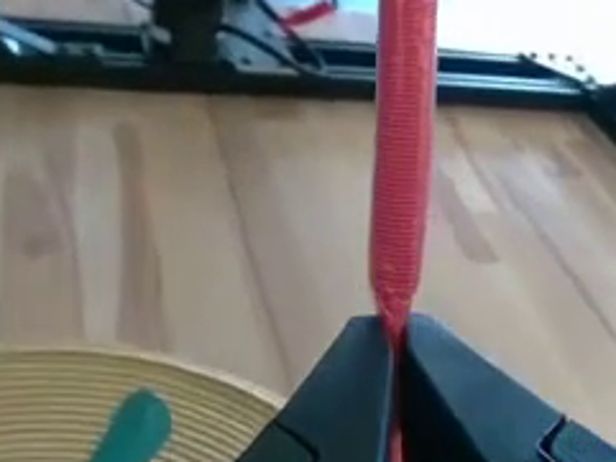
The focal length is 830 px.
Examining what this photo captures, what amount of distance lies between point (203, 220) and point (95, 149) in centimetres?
9.8

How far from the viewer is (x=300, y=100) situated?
66.4 cm

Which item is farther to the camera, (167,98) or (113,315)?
(167,98)

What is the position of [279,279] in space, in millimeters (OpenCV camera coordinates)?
(-16, 28, 490)

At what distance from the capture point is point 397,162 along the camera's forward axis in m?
0.100

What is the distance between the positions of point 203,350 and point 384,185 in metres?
0.346

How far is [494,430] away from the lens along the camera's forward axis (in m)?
0.074

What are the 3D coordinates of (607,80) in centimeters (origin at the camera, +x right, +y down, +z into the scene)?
(27.1, -13.7, 74.2)

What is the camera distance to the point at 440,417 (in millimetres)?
81

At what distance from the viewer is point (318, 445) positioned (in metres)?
0.071

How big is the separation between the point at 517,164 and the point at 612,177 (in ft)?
0.274

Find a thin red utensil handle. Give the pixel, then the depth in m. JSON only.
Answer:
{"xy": [407, 70], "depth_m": 0.099}

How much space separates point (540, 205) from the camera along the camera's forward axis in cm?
61.0

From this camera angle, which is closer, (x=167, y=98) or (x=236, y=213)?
(x=236, y=213)

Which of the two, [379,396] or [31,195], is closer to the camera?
[379,396]

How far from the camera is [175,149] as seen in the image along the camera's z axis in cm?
57.7

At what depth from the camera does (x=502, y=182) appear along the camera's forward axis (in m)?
0.626

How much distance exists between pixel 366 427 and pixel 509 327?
0.438 meters
